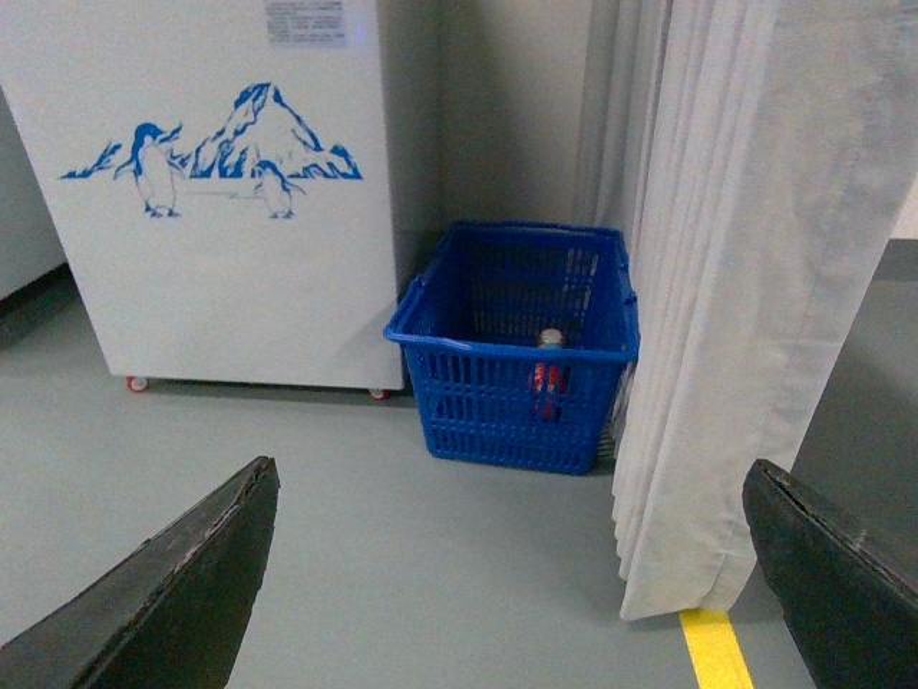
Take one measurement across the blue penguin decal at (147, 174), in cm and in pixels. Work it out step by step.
Actual span ≈ 12.6 cm
Edge pixels: (145, 211), (151, 123)
Apparent span = sqrt((151 - 145)^2 + (211 - 123)^2) = 88 px
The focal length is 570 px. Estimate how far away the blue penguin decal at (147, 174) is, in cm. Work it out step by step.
Distance = focal length * actual span / apparent span = 570 * 12.6 / 88 = 81.6 cm
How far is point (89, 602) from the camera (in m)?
0.067
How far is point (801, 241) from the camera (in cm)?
39.8
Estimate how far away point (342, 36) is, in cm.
67.6
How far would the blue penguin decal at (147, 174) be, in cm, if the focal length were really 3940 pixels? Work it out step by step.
Distance = focal length * actual span / apparent span = 3940 * 12.6 / 88 = 564.1 cm
